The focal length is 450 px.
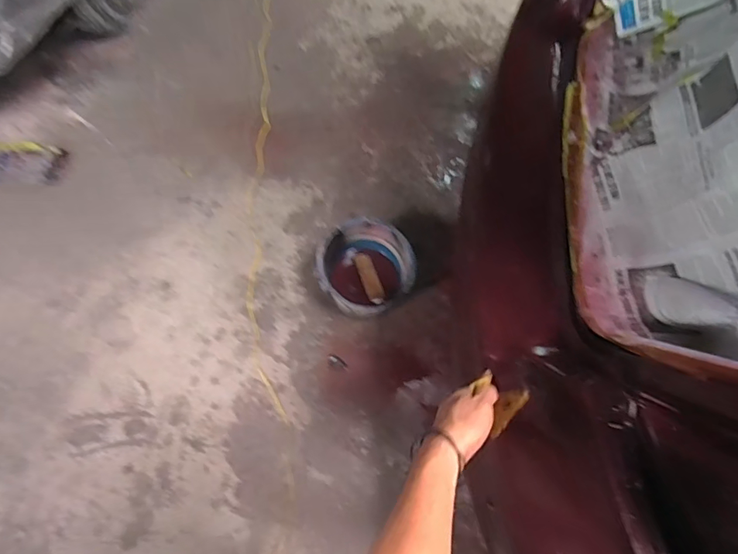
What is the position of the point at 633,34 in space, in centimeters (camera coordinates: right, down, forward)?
(50.3, -46.1, 85.1)

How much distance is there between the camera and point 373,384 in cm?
132.1

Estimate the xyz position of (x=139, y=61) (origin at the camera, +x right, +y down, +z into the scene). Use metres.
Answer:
(-0.806, -0.758, 1.574)

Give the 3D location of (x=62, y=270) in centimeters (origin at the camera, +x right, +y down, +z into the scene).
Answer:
(-92.6, -1.8, 135.2)

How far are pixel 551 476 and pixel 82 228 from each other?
1.457 m

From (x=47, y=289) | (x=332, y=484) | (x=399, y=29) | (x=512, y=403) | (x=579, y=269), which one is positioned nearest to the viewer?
(x=512, y=403)

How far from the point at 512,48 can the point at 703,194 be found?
0.501 meters

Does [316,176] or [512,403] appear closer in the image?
[512,403]

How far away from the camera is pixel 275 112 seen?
5.134ft

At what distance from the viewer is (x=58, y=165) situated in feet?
4.745

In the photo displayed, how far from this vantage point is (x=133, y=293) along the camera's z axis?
135.8cm

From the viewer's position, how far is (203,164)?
149.6cm

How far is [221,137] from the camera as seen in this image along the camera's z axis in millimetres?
1519

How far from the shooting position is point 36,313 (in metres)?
1.288

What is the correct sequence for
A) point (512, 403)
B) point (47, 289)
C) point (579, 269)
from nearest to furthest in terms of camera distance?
point (512, 403)
point (579, 269)
point (47, 289)

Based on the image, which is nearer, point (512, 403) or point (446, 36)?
point (512, 403)

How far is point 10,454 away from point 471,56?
189.6 cm

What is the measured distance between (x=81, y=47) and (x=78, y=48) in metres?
0.011

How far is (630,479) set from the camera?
517mm

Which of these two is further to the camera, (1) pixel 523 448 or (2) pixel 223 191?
(2) pixel 223 191

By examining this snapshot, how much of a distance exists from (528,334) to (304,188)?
1003mm

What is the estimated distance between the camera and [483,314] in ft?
2.500

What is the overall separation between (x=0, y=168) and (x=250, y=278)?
0.851 metres
